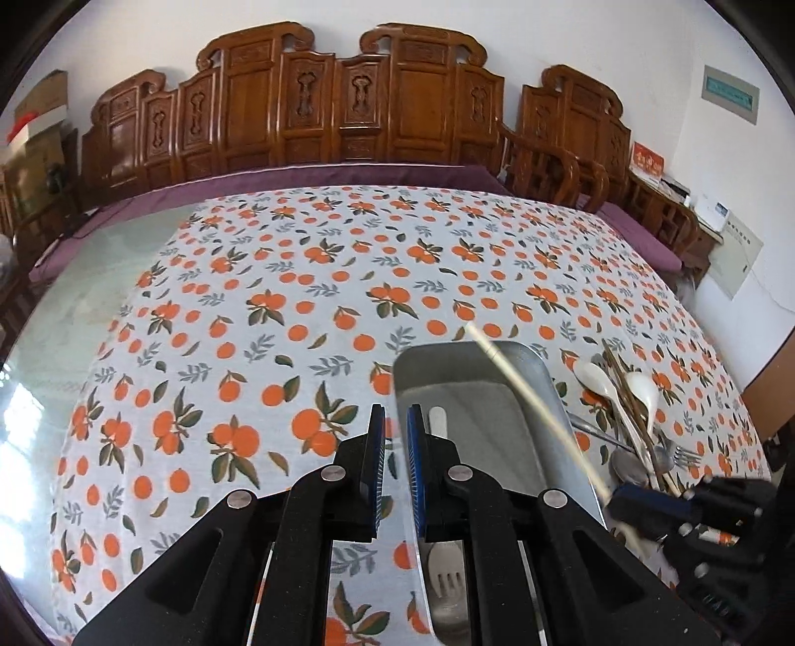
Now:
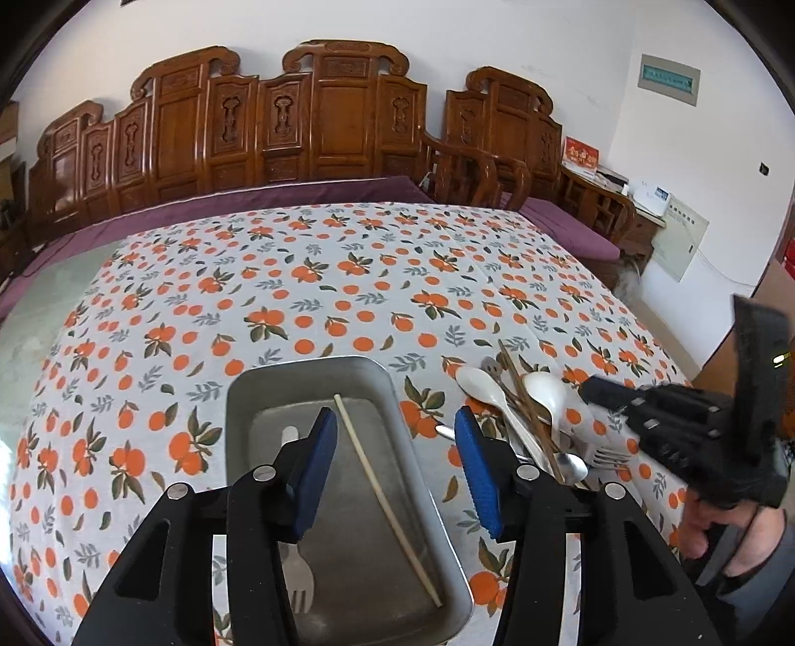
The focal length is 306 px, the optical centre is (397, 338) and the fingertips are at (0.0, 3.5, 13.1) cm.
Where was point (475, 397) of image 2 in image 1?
[591, 389]
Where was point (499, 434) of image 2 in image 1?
[609, 426]
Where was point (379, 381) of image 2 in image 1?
[528, 368]
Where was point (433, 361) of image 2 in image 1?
[554, 353]
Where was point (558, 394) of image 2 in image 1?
[653, 394]
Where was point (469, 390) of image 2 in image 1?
[586, 383]
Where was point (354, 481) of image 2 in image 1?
[495, 463]
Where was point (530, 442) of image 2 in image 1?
[635, 435]
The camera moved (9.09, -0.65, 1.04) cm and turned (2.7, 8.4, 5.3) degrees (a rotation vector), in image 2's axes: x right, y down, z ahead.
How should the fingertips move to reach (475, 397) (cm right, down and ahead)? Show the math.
Same point in image 1: (591, 389)
Lens distortion: too large to triangulate
Depth by eye ≈ 28.1 cm
Right of the camera ≈ 7.4 cm
Down from the camera ≈ 5.7 cm
From the fingertips = (right, down, depth) - fingertips = (7.4, 5.7, 28.1) - (0.0, 3.5, 13.1) = (7.4, 2.2, 15.0) cm
Is that point where the fingertips would close? no
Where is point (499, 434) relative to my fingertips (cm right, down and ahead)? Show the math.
Same point in image 1: (609, 426)
Lens distortion: too large to triangulate
Depth by eye ≈ 26.3 cm
Right of the camera ≈ 9.5 cm
Down from the camera ≈ 8.9 cm
From the fingertips = (right, down, depth) - fingertips = (9.5, 8.9, 26.3) - (0.0, 3.5, 13.1) = (9.5, 5.4, 13.2) cm
Is that point where the fingertips would close? no
